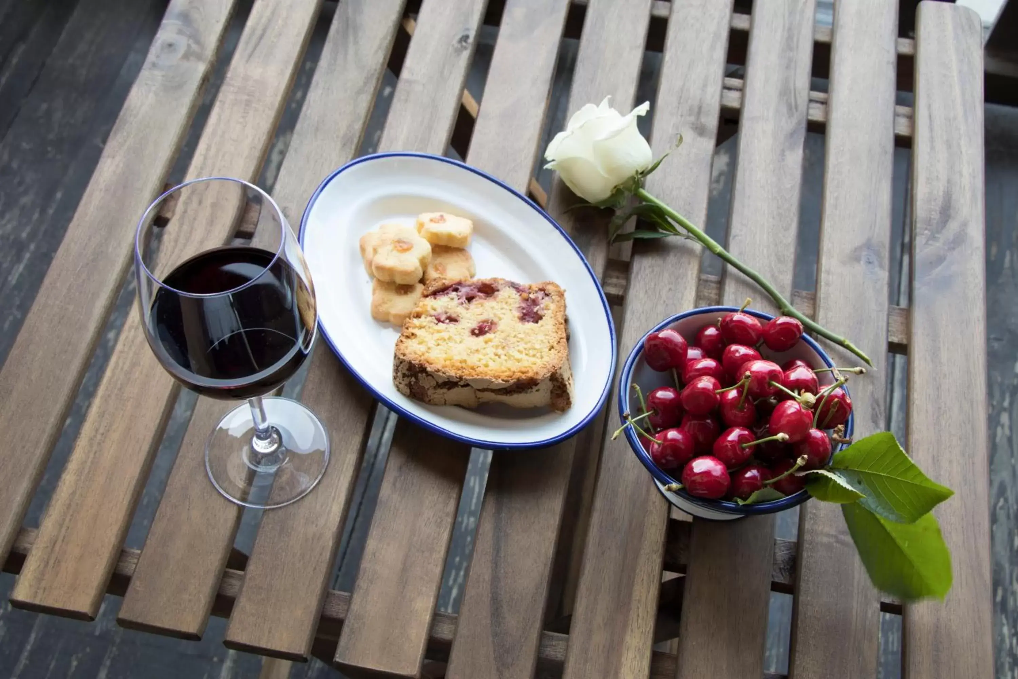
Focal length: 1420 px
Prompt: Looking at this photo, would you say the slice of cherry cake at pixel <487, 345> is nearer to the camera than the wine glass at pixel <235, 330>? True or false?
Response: False

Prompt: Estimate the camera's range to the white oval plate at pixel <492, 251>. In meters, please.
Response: 0.997 meters

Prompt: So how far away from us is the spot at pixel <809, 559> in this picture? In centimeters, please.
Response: 89.8 centimeters

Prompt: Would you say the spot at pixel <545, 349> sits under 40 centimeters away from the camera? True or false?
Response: False

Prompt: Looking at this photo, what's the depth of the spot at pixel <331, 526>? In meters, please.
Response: 0.891 meters

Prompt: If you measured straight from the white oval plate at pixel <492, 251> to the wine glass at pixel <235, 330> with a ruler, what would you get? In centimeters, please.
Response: 25.7 centimeters

